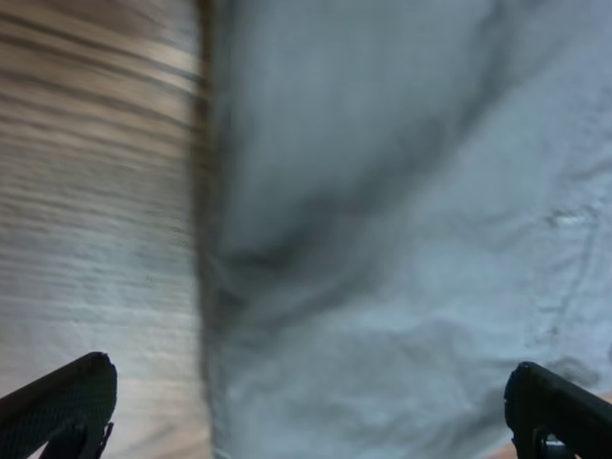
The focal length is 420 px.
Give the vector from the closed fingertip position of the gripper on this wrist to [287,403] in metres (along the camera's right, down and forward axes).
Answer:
(-0.010, 0.055, 0.115)

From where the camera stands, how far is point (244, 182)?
0.15 metres

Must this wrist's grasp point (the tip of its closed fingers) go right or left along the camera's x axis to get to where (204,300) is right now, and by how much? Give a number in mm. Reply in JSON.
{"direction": "left", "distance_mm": 42}

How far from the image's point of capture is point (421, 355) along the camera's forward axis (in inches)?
8.66

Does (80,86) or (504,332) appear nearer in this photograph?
(80,86)

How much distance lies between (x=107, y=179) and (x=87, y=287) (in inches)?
1.73

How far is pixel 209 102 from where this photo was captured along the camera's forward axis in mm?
136

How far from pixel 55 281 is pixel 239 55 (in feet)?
0.34

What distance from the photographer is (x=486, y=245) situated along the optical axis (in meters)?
0.20

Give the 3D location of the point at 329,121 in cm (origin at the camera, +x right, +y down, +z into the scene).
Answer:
(0.9, -3.9, 14.9)

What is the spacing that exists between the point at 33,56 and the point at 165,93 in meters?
0.04

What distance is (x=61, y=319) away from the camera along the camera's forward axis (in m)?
0.16

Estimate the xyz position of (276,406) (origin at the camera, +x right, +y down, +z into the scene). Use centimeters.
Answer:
(-1.5, 9.0, 21.0)

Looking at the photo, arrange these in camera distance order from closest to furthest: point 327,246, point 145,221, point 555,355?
point 145,221 < point 327,246 < point 555,355

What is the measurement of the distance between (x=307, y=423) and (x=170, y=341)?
0.09 m

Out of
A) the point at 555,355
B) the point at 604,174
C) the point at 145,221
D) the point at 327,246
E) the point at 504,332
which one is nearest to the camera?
the point at 145,221

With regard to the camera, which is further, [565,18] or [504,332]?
[504,332]

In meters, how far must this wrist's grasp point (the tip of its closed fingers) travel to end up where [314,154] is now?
0.09

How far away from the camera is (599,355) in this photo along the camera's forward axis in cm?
27.0

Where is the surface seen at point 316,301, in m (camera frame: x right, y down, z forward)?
(0.005, 0.031, 0.181)

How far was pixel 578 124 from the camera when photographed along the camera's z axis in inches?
7.05

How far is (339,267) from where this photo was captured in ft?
0.58

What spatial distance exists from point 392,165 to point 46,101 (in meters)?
0.12

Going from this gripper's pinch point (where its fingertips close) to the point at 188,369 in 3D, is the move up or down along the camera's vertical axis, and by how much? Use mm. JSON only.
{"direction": "down", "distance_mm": 28}

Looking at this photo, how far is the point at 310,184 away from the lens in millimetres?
158

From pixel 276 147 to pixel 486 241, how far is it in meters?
0.11
